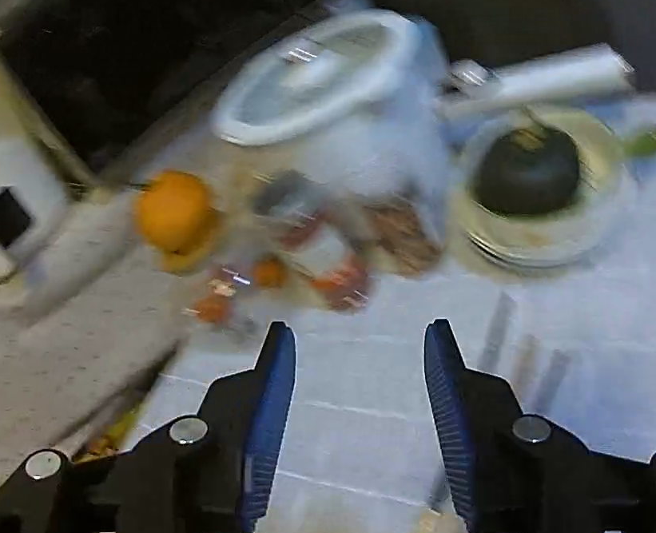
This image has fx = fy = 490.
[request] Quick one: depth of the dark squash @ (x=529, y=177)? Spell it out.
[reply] Thirty-seven centimetres.
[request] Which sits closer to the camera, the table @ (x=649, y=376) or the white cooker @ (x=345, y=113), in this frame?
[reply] The table.
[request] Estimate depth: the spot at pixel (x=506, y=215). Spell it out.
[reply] Thirty-eight centimetres.
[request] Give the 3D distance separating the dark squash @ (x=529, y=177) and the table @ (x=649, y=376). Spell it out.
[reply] Nineteen centimetres.
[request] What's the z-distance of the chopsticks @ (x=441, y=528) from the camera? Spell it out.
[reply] Thirty-two centimetres.
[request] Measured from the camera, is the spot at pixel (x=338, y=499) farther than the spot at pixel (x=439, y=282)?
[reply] Nope.
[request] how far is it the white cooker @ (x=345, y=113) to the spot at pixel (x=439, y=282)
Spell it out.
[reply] Eighteen centimetres.
